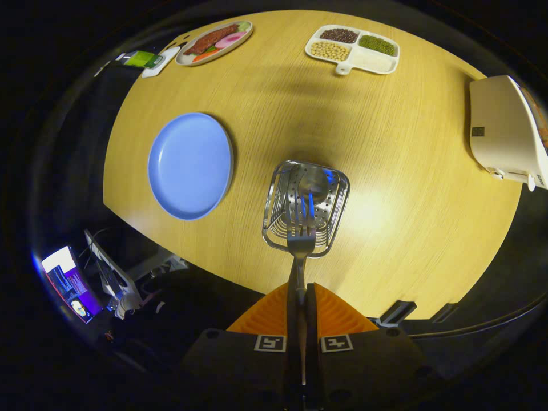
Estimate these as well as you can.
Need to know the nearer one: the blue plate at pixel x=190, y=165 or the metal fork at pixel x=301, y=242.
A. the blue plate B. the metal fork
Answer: B
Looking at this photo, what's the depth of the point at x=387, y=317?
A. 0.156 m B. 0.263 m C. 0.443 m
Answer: B
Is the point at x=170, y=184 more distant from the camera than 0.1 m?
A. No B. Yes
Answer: B
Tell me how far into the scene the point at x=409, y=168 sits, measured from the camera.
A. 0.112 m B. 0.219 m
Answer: B
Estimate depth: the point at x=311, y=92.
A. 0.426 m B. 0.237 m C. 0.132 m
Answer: B
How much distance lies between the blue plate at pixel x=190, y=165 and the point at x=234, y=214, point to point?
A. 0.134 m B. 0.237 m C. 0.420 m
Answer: A
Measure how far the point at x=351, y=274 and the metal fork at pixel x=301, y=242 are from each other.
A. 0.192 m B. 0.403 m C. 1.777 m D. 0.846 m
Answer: A
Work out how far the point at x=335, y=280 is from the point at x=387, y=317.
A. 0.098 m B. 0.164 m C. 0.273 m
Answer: B
